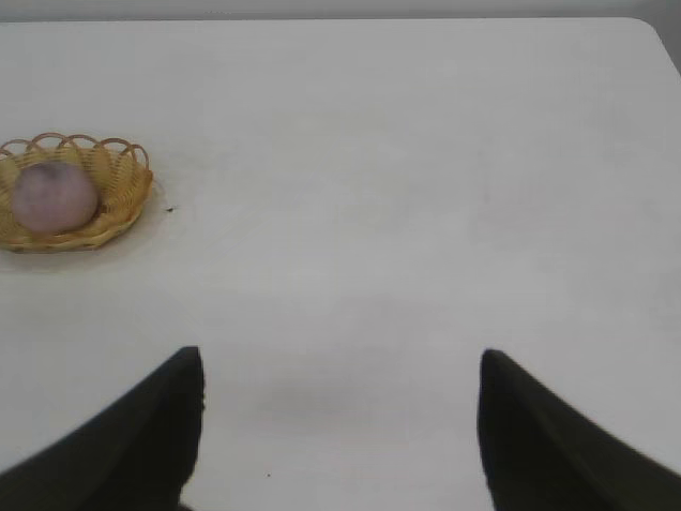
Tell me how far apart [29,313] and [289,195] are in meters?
0.215

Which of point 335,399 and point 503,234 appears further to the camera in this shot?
point 503,234

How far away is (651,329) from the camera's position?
1.184ft

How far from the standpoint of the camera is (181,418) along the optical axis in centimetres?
10.5

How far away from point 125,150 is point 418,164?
0.249 m

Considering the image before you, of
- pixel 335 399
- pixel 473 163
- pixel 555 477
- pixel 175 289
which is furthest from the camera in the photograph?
pixel 473 163

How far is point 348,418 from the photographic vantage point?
33.8 centimetres

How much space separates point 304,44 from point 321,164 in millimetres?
206

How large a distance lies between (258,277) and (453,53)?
0.342 m

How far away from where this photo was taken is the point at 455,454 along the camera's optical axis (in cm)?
32.0

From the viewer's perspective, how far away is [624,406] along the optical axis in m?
0.330

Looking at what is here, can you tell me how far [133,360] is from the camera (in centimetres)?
37.5

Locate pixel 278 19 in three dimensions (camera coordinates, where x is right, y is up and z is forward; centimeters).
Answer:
(-7.5, 28.7, 66.7)

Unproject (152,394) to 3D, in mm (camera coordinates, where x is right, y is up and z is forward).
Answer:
(-33, -24, 97)

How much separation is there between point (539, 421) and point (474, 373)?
10.61 inches

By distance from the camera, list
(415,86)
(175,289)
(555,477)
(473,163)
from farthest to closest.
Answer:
(415,86) > (473,163) > (175,289) > (555,477)

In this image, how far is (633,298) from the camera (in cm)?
37.6

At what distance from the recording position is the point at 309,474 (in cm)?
32.0

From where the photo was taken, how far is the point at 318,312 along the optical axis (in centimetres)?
38.8

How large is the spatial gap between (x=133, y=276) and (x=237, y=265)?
7.9 cm

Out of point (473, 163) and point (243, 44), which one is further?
point (243, 44)

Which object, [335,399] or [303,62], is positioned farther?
[303,62]

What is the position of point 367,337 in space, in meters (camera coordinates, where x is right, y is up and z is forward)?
(0.018, -0.056, 0.372)
